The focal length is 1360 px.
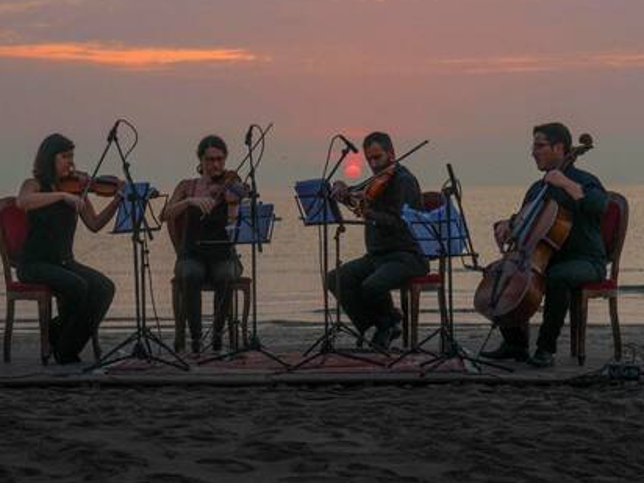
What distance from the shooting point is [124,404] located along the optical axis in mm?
6165

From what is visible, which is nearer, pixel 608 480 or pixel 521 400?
pixel 608 480

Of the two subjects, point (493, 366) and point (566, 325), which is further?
point (566, 325)

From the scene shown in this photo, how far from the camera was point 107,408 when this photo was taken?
6.04 m

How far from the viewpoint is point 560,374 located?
22.7 feet

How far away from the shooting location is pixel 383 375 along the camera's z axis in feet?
22.2

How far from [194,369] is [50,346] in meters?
1.00

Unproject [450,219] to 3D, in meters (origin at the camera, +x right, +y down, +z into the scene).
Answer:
(0.69, -0.12, 7.21)

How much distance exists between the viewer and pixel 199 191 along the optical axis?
26.0ft

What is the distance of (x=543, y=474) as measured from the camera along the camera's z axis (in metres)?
4.73

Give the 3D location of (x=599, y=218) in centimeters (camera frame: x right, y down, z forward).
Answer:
(152, -13, 741)

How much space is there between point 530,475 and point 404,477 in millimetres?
445

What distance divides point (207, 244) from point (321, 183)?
128 cm

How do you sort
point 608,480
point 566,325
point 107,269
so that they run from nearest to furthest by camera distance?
point 608,480 < point 566,325 < point 107,269

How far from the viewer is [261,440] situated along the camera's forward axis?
525 cm

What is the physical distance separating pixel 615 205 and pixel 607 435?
2325mm

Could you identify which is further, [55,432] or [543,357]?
[543,357]

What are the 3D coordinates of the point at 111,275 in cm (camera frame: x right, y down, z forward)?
(-483, 79, 3114)

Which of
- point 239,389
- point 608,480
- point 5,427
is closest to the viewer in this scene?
point 608,480

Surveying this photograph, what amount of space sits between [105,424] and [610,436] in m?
2.06

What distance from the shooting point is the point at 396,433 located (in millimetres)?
5382

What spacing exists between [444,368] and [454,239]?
683 mm

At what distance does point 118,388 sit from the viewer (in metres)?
6.71
